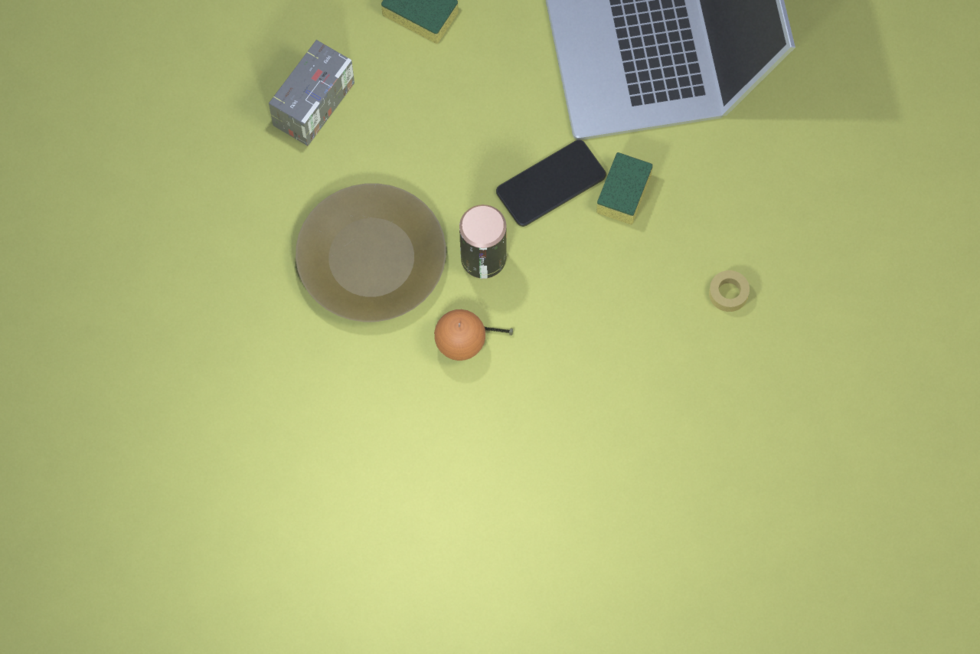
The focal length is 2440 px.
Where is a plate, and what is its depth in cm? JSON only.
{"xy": [370, 252], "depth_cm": 353.0}
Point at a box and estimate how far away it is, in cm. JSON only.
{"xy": [311, 93], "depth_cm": 354.2}
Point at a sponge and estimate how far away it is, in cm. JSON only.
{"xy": [624, 188], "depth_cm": 352.5}
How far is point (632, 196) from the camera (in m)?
3.521
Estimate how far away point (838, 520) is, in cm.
338.5
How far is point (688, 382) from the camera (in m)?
3.459
